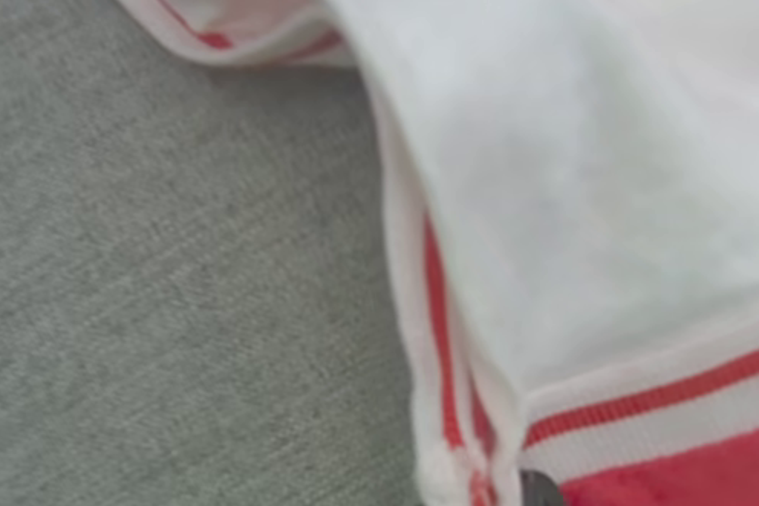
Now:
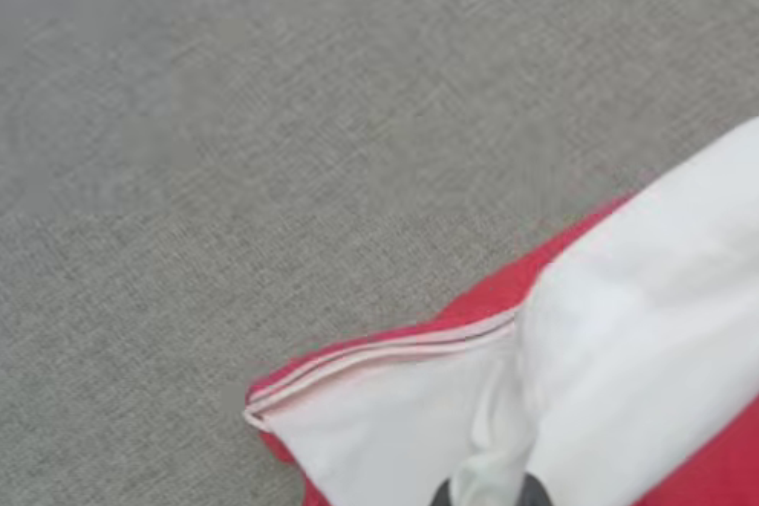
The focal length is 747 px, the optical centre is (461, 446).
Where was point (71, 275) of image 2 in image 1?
out of view
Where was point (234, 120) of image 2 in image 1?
out of view
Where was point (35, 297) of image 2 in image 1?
out of view
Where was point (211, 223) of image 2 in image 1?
out of view
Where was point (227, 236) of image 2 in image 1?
out of view
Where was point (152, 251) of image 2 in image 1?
out of view
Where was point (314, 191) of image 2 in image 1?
out of view
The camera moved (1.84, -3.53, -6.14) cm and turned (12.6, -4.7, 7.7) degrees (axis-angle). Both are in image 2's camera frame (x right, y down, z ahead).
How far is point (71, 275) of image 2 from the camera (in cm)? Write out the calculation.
In image 1: out of view, so can't triangulate
Depth ≈ 19.6 cm
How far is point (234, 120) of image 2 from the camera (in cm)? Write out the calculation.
In image 1: out of view, so can't triangulate
Depth ≈ 20.7 cm
